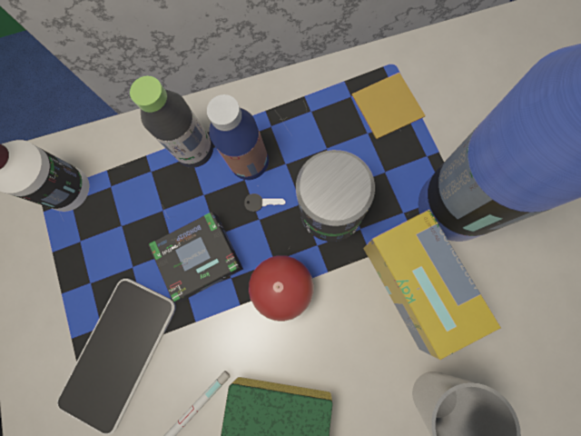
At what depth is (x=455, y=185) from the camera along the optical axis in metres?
0.334

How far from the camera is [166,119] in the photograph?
0.374m

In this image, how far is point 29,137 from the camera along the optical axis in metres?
1.317

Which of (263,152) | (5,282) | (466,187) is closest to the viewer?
(466,187)

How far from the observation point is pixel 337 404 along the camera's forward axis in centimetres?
41.4

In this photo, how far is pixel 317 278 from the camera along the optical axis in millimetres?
443

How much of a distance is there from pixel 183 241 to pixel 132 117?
0.645ft

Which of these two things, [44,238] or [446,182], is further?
[44,238]

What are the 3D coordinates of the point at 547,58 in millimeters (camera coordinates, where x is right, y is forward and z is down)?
(153, 225, -95)

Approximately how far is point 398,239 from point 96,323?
14.06 inches

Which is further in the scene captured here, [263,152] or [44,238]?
[44,238]

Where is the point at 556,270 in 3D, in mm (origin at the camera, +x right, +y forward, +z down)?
(300, 426, 59)

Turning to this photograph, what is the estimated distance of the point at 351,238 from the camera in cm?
45.0

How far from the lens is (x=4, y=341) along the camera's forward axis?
455mm

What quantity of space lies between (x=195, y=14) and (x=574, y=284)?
2.680 feet

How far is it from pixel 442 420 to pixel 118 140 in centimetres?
50.8

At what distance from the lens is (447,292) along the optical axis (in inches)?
14.06

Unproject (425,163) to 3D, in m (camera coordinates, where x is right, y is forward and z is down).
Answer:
(0.165, 0.462, -0.066)

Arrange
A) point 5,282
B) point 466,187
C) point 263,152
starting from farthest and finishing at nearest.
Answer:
1. point 5,282
2. point 263,152
3. point 466,187

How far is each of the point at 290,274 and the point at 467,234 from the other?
0.191 meters

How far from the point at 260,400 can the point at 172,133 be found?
286 mm

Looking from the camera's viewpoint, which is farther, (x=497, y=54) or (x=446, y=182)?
(x=497, y=54)

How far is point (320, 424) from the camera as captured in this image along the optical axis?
37.4cm
